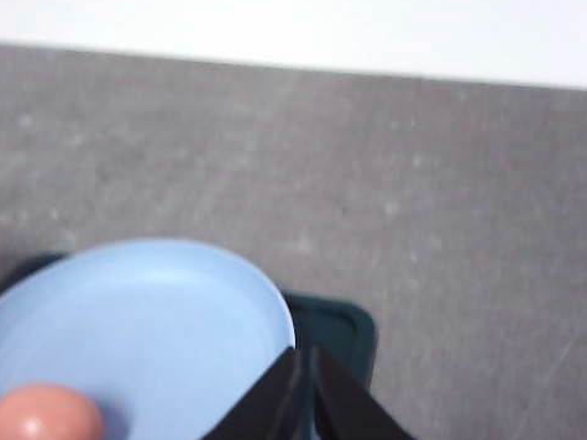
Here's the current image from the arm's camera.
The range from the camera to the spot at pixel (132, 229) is 47.1 centimetres.
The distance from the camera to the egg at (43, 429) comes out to 27.1 centimetres.
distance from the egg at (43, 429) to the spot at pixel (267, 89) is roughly 49.5 centimetres
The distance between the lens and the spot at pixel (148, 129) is 60.9 centimetres.
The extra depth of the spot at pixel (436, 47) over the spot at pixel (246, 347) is 32.0 centimetres.
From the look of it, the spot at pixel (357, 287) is 41.0 centimetres from the camera.
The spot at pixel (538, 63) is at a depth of 65.5 centimetres.
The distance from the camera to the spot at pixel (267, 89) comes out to 68.3 centimetres.
